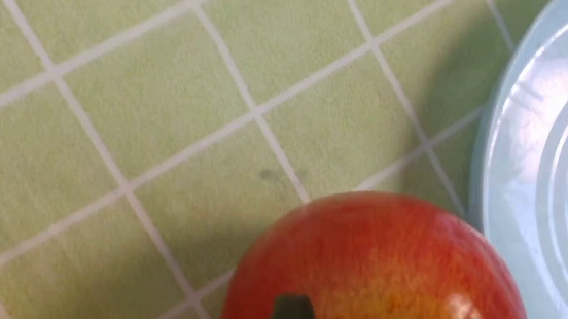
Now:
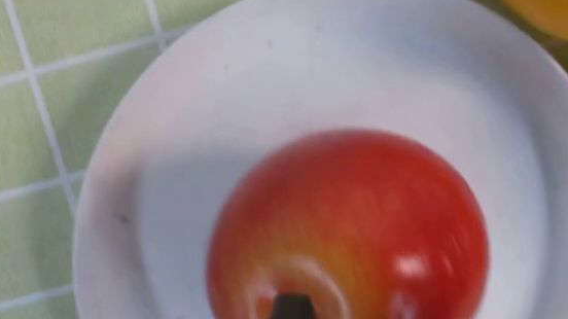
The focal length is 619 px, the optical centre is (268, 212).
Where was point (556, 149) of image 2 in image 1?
out of view
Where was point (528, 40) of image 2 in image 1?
out of view
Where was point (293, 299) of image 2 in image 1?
on the gripper
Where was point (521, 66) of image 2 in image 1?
out of view
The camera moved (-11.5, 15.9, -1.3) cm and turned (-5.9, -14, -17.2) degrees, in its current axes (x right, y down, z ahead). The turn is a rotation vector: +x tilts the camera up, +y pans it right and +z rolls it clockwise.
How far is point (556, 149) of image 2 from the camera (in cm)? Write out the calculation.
In image 1: out of view, so can't triangulate
Estimated depth ≈ 21.8 cm
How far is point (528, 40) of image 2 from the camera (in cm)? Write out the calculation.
In image 1: out of view, so can't triangulate
Estimated depth ≈ 20.1 cm
